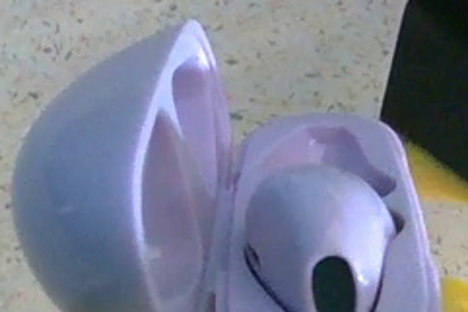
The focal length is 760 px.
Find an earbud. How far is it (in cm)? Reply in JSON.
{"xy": [319, 229], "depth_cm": 6.2}
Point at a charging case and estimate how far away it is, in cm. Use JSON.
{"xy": [134, 187], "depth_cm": 5.8}
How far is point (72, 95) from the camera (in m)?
0.070
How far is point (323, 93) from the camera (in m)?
0.306
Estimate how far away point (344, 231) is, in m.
0.063
